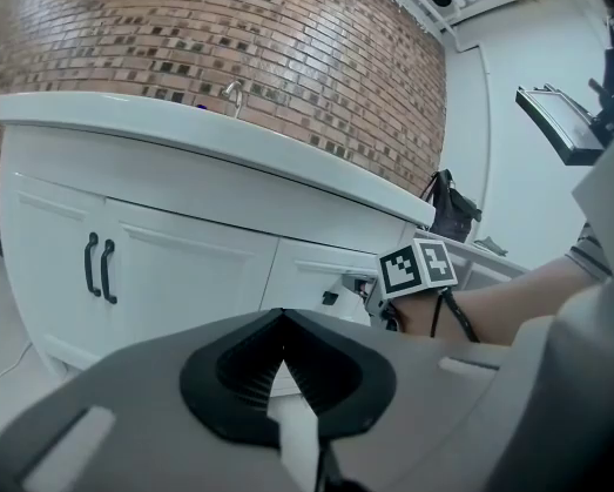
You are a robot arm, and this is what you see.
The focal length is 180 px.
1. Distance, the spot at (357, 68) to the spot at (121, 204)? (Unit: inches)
Roughly 44.2 inches in a straight line.
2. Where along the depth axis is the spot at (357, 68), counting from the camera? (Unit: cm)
It's about 65.3 centimetres away.
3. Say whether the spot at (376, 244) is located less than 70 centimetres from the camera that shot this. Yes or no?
yes
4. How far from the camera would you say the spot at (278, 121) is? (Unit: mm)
About 617 millimetres.
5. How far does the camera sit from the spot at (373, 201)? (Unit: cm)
About 29.7 centimetres from the camera.
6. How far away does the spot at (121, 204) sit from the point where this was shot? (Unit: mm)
About 171 millimetres from the camera.
